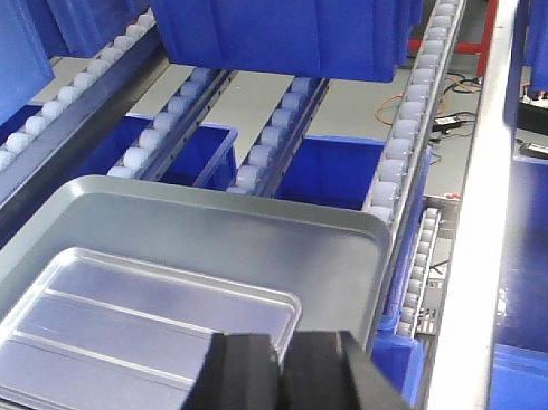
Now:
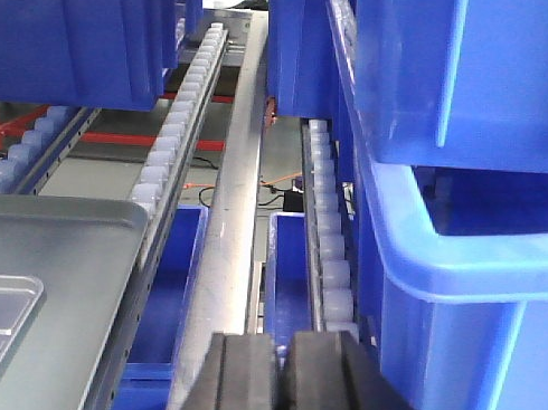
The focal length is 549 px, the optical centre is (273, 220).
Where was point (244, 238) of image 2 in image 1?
[492, 273]
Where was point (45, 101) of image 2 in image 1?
[290, 72]
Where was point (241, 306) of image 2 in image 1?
[487, 364]
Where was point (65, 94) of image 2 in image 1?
[309, 66]
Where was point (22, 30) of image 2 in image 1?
[274, 6]
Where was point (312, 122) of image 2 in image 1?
out of view
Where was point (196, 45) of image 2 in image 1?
out of view
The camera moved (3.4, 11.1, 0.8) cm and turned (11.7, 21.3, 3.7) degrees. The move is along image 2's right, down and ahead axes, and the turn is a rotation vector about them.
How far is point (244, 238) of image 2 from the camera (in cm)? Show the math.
In image 1: (492, 273)
Lens distortion: small
Without the rotation = (492, 273) rotated by (-11.7, -21.3, -3.7) degrees = (287, 375)
Shift in y = 375 - 238 = 137 px
Pixels from centre = 375 - 220 = 155 px
Depth = (focal length · move down - pixels from centre · move ahead) / shift = (549 · 11.1 - 155 · 0.8) / 137 = (6093.9 - 124) / 137 = 5969.9 / 137 = 43.6 cm
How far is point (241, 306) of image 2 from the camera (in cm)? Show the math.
In image 1: (487, 364)
Lens distortion: small
Without the rotation = (487, 364) rotated by (-11.7, -21.3, -3.7) degrees = (292, 469)
Shift in y = 469 - 306 = 163 px
Pixels from centre = 469 - 220 = 249 px
Depth = (focal length · move down - pixels from centre · move ahead) / shift = (549 · 11.1 - 249 · 0.8) / 163 = (6093.9 - 199.2) / 163 = 5894.7 / 163 = 36.2 cm
